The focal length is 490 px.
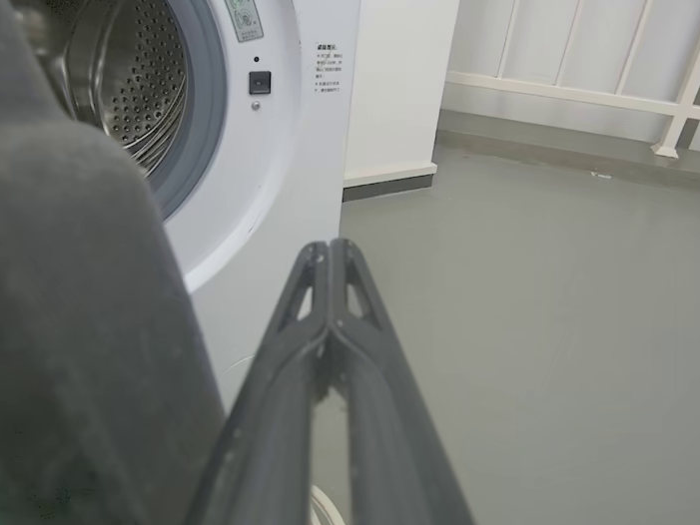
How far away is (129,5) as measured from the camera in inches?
27.93

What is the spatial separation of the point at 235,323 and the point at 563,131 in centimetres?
173.9

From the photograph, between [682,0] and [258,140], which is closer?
[258,140]

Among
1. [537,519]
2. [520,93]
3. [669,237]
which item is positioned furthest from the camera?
[520,93]

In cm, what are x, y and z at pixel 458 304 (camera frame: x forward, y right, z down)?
(99.8, 21.7, 8.5)

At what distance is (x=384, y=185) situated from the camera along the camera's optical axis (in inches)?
54.02

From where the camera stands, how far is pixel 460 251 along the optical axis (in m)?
1.173

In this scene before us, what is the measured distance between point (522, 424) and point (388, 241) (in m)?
0.540

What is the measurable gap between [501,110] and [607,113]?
0.387m

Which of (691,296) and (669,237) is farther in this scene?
(669,237)

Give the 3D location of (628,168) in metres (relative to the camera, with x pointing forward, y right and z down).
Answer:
(1.698, 0.971, -0.329)

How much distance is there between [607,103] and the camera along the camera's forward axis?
1.780m

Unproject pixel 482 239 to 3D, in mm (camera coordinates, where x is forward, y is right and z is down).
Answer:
(1233, 330, -59)

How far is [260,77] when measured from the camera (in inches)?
18.17

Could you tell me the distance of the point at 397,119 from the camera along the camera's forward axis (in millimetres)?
1282

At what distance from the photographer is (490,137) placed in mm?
1808

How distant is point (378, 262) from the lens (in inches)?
43.25

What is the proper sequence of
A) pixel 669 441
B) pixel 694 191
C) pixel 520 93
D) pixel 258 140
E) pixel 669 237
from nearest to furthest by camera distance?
pixel 258 140 → pixel 669 441 → pixel 669 237 → pixel 694 191 → pixel 520 93

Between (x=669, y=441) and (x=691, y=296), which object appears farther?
(x=691, y=296)

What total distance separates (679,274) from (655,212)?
1.218 ft

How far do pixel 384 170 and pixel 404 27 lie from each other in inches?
14.64

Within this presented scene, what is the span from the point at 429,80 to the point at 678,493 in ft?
3.340

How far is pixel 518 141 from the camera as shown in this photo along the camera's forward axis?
1.802m
